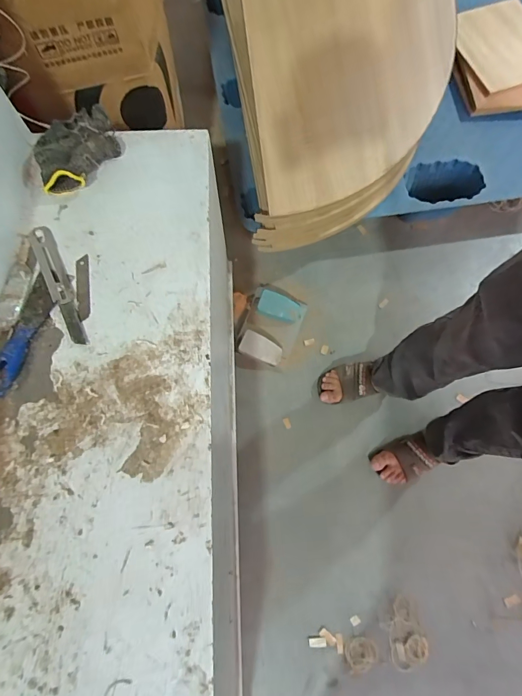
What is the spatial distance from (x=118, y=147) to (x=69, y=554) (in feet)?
1.820

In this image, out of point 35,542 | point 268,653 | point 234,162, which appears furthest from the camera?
point 234,162

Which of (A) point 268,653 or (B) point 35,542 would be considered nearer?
(B) point 35,542

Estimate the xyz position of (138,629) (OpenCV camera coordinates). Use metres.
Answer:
(-0.132, 0.303, 0.406)

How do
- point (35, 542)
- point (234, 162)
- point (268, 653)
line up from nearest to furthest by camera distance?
point (35, 542), point (268, 653), point (234, 162)

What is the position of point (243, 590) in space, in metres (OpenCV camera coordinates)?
(-0.039, 0.542, 0.842)

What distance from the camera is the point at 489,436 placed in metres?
0.724

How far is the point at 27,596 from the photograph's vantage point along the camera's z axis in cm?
41.4

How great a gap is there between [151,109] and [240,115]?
455 mm

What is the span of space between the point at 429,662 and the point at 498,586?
0.753ft

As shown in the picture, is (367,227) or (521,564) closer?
(521,564)

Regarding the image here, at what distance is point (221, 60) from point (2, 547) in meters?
1.273

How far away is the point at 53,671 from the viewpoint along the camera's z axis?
395 millimetres

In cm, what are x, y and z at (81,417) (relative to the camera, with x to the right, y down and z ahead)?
(-22.3, 8.6, 46.7)

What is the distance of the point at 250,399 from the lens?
990 mm

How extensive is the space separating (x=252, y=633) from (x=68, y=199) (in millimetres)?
928

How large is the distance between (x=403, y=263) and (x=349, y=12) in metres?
0.630

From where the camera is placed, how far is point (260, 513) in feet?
2.947

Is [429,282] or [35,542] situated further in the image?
[429,282]

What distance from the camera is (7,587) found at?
0.418 m

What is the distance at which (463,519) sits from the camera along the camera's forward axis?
3.050 ft

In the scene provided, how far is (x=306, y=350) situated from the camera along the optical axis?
3.438 feet

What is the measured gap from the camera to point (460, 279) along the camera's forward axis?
1.097 metres
